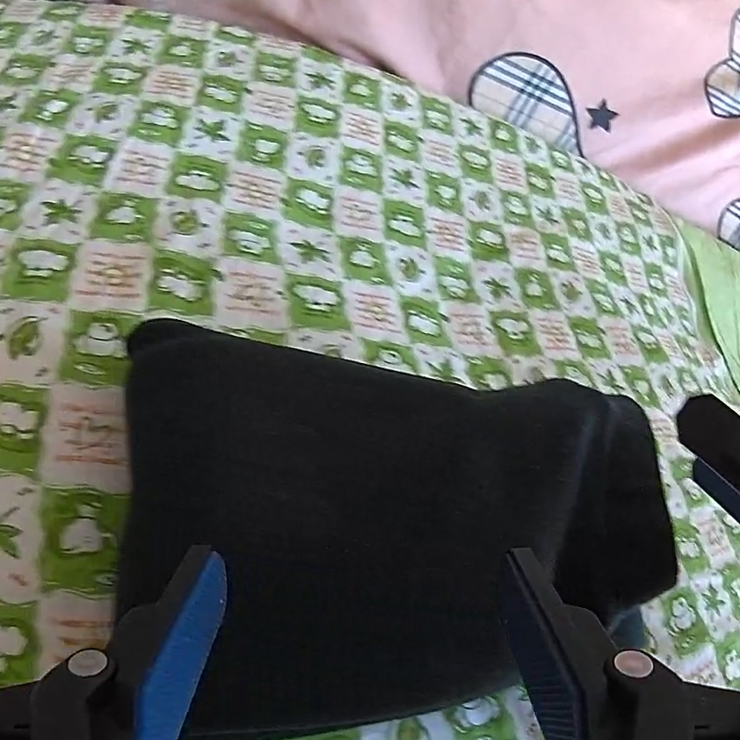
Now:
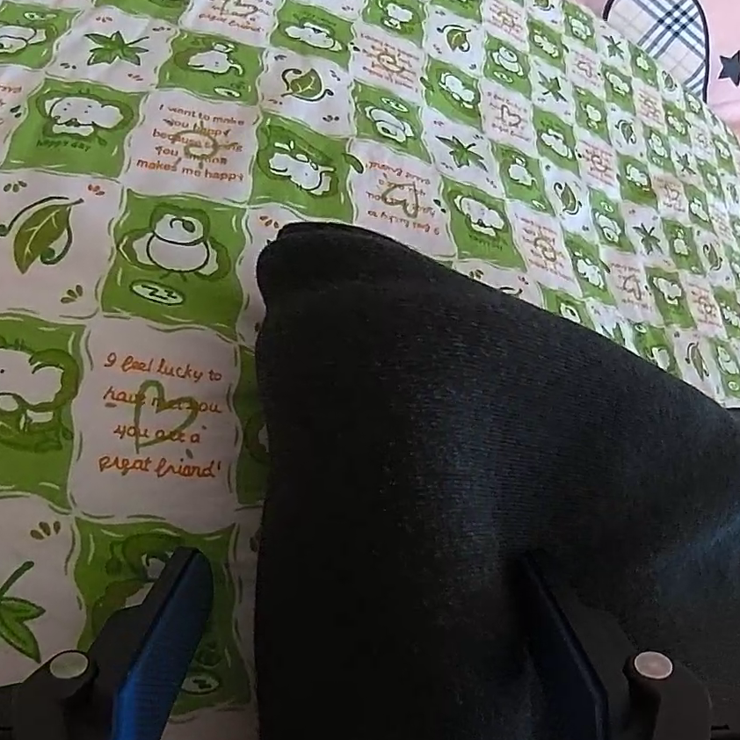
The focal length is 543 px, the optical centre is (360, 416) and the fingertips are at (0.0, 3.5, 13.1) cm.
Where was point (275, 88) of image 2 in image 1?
[165, 229]
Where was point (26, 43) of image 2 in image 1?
[3, 211]
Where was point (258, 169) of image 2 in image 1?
[152, 288]
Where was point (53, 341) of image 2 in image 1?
[32, 397]
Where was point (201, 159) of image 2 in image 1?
[116, 286]
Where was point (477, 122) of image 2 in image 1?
[328, 224]
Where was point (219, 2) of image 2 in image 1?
[128, 165]
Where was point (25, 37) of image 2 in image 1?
[2, 207]
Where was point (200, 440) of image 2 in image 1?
[113, 446]
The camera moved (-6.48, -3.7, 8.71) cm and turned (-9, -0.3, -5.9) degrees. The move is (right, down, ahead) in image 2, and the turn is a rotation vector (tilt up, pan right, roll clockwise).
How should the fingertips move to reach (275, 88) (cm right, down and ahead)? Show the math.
Same point in image 1: (165, 229)
Lens distortion: too large to triangulate
Depth by eye ≈ 18.0 cm
Right of the camera ≈ -3.3 cm
Down from the camera ≈ -12.6 cm
Offset = (right, down, depth) − fingertips = (-3.3, -12.6, 18.0) − (0.0, 3.5, 13.1) = (-3.3, -16.1, 4.9) cm
Is that point where the fingertips would close? no
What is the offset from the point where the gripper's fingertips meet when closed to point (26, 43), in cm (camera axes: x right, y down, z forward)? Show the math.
Same point in image 1: (3, 211)
Lens distortion: too large to triangulate
Depth by eye ≈ 13.4 cm
Right of the camera ≈ -12.1 cm
Down from the camera ≈ -13.6 cm
Offset = (right, down, depth) − fingertips = (-12.1, -13.6, 13.4) − (0.0, 3.5, 13.1) = (-12.1, -17.1, 0.3) cm
Is that point where the fingertips would close? no
